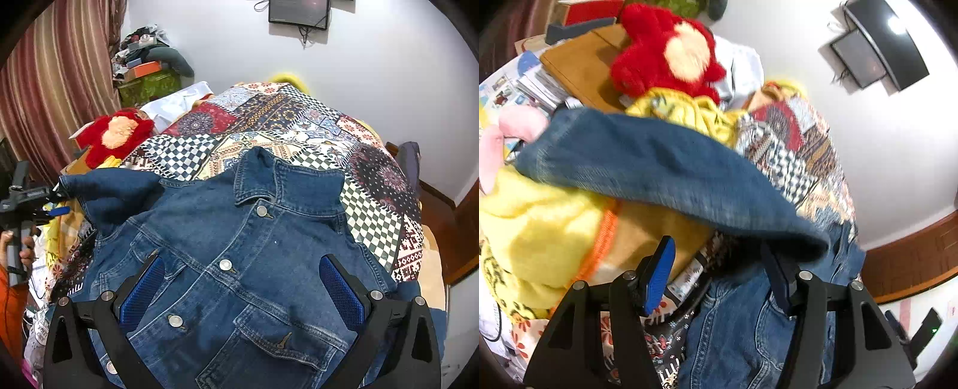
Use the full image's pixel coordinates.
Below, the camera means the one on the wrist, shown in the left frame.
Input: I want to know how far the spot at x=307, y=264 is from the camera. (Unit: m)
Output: Looks like 0.230 metres.
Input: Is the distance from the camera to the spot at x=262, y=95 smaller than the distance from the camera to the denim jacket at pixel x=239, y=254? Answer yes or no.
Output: no
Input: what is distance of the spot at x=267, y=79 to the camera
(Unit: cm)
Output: Its depth is about 119.3 centimetres.
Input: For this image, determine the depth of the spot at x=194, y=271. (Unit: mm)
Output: Estimated at 228 millimetres.
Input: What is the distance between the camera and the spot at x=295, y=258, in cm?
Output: Close to 23.7 centimetres.
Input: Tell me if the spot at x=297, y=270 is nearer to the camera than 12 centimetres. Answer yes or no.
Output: no
